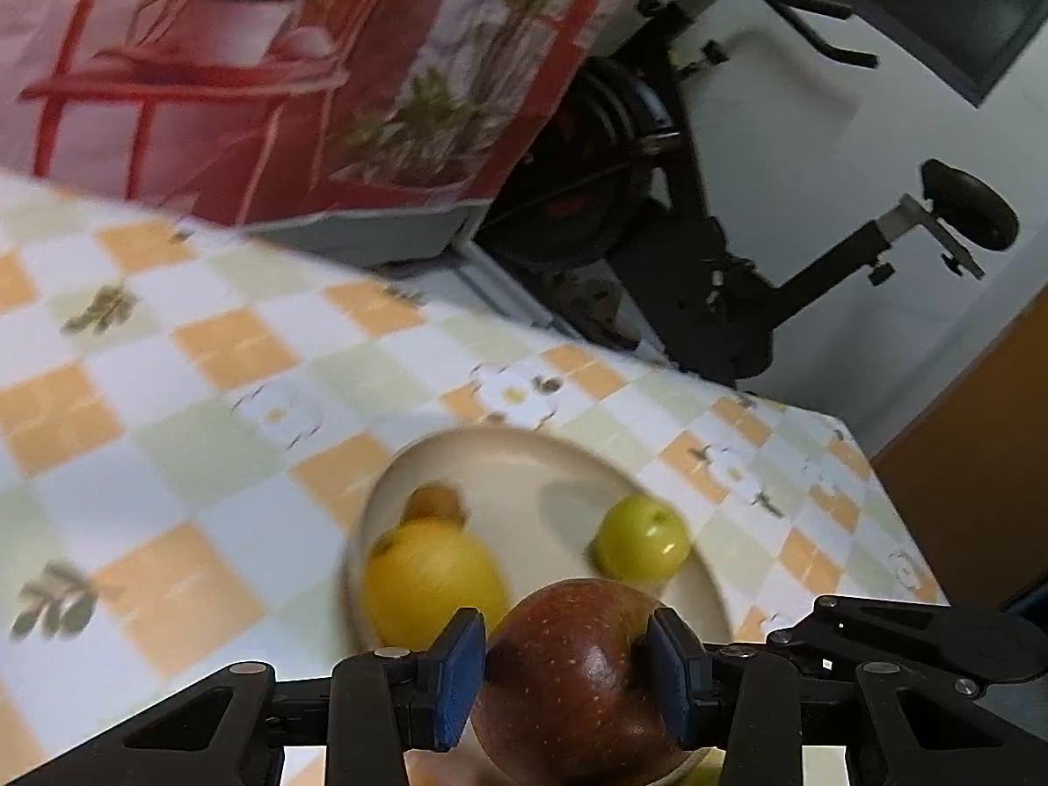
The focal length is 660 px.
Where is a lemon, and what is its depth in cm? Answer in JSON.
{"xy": [426, 567], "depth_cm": 22.3}
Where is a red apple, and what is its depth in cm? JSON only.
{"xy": [564, 710], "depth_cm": 14.6}
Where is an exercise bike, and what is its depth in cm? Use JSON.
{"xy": [578, 202], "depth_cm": 128.4}
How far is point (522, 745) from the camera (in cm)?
14.9
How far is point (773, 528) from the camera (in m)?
0.46
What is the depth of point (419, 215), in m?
1.15
